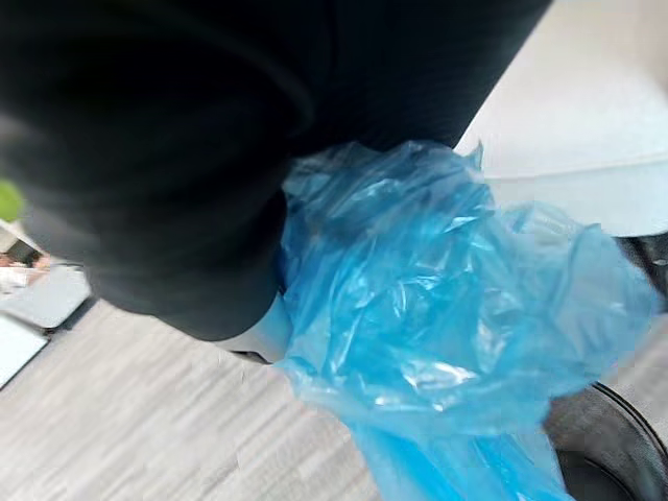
### closest to cam between the spot at pixel 652,168 and the spot at pixel 167,413? Answer in a sentence.
Between the spot at pixel 652,168 and the spot at pixel 167,413, the one that comes first in depth is the spot at pixel 652,168.

### From this vantage point, how far off is the spot at pixel 647,122? Answer in a sentence.
From the viewpoint of this photo, the spot at pixel 647,122 is 13 inches away.

### Tell me the distance between the camera and the spot at pixel 563,112. Answer in a sentence.
The estimated depth of the spot at pixel 563,112 from the camera is 15 inches.

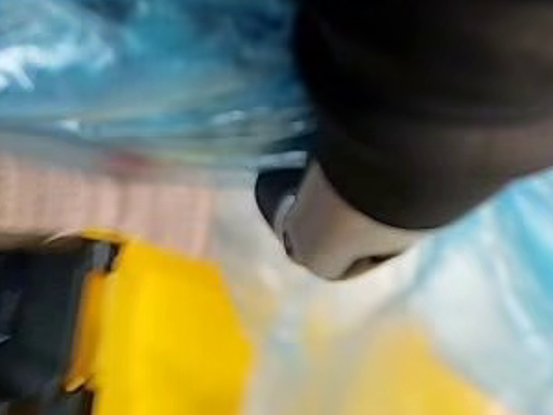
### closest to cam between the spot at pixel 255,172 and the spot at pixel 356,56? Answer in a sentence.
Between the spot at pixel 255,172 and the spot at pixel 356,56, the one that comes first in depth is the spot at pixel 356,56.

### From this vantage point, how far off is the spot at pixel 456,32? Answer in a sentence.
From the viewpoint of this photo, the spot at pixel 456,32 is 3 inches away.

### Tell me the distance between the camera and the spot at pixel 437,2. Answer in a sentence.
The estimated depth of the spot at pixel 437,2 from the camera is 3 inches.

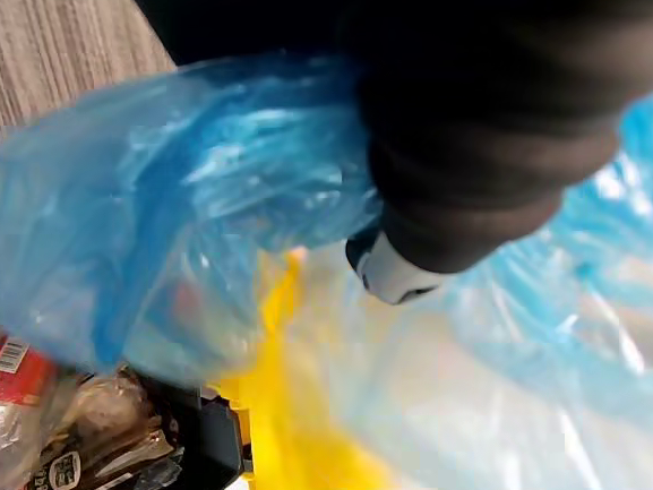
### From this vantage point, how far off is the spot at pixel 360,228? Answer in a sentence.
From the viewpoint of this photo, the spot at pixel 360,228 is 4 inches away.

### Tell me the distance between the camera and the spot at pixel 466,197. Answer in a sentence.
The estimated depth of the spot at pixel 466,197 from the camera is 3 inches.

